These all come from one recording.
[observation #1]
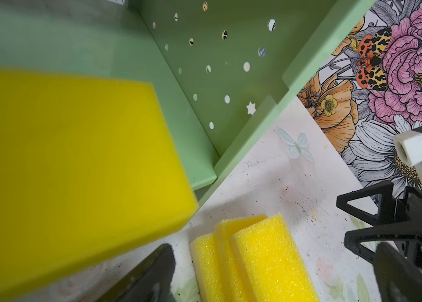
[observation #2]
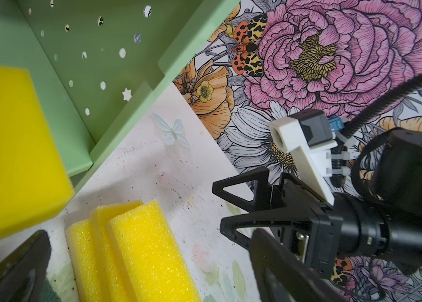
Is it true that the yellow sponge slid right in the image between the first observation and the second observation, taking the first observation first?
No.
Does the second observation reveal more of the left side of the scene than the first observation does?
No.
